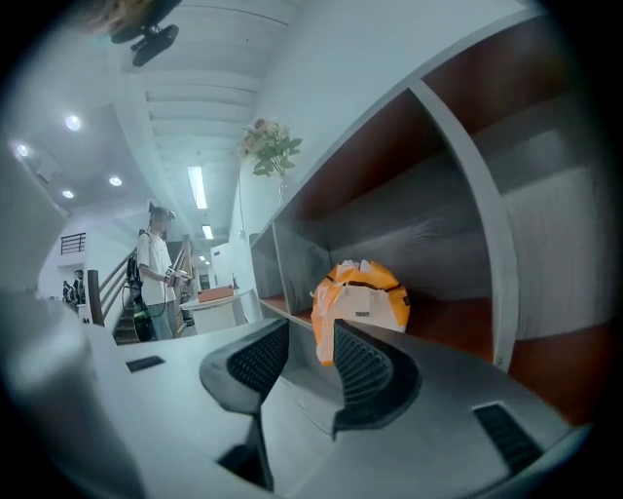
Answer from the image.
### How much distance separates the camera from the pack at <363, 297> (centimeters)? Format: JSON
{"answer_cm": 13.3}

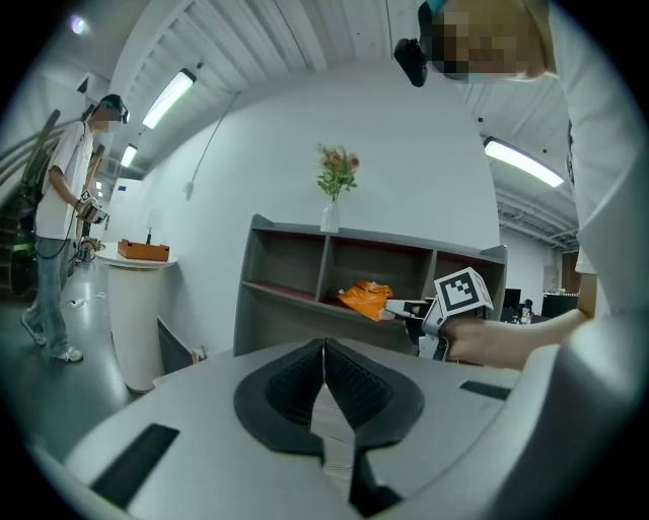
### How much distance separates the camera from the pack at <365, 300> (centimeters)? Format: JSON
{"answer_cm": 41.1}

